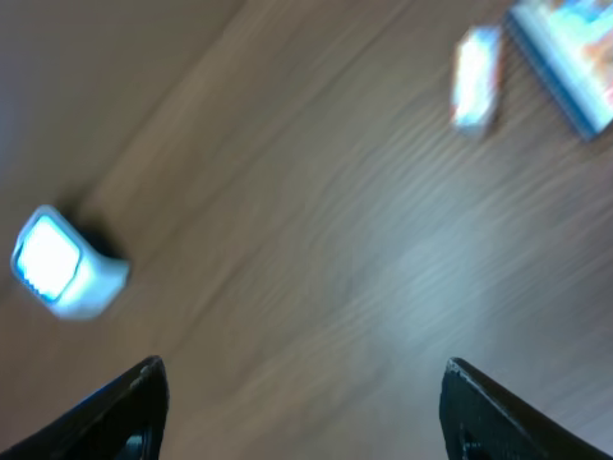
(1) how far between the point at column 396, row 138 and the point at column 79, row 217
[centimeters] Format: JSON
Solution: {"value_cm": 49.2}
(2) From the viewpoint of this shot, is the point at column 109, row 326 under 20 cm away? Format: JSON
Solution: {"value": false}
(3) i need the depth for the point at column 400, row 95
[centimeters] Format: JSON
Solution: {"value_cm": 42.9}
(4) From where this photo was taken, how far away is the point at column 70, row 414, in centimeters? Format: JSON
Solution: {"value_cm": 6.6}
(5) Can you tell if the point at column 396, row 138 is closer to the camera than the point at column 101, row 155? Format: JSON
Solution: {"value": true}
